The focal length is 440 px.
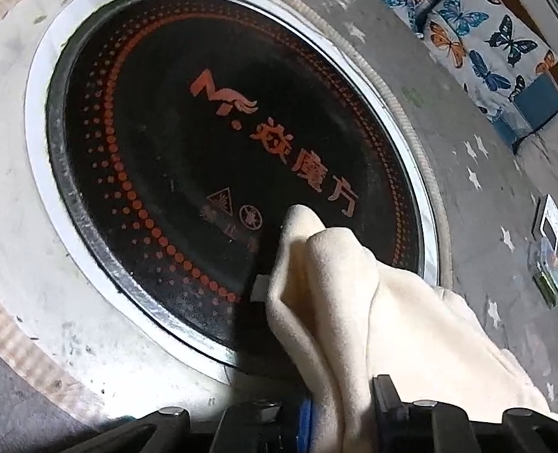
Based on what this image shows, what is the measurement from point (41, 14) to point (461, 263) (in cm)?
30.6

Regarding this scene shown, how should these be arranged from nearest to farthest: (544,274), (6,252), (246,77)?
(6,252), (246,77), (544,274)

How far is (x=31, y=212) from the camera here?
0.415 ft

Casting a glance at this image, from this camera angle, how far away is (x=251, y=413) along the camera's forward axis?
0.310ft

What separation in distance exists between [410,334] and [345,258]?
5.6 cm

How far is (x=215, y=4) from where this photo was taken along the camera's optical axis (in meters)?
0.241

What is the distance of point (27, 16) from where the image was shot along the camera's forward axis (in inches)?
5.90

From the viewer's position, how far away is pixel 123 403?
119 mm

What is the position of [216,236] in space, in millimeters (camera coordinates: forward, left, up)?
(174, 25, -4)

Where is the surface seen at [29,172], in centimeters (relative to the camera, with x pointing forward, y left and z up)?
(13.1, 8.7, 2.1)

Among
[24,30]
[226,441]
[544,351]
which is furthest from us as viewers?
[544,351]

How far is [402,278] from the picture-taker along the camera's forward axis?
19.7 cm

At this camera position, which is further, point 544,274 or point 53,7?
point 544,274

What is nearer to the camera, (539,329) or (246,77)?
(246,77)

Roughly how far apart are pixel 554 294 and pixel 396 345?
334 mm

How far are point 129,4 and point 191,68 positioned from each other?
5.2 cm

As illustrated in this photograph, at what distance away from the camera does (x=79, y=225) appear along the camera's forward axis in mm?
137

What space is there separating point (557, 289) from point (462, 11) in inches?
65.25

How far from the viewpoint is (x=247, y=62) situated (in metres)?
0.237

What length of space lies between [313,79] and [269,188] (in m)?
0.110

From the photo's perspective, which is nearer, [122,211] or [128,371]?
[128,371]

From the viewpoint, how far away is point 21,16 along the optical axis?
14.8 cm

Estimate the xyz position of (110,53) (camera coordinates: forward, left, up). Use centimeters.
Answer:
(17.6, 7.9, 8.0)
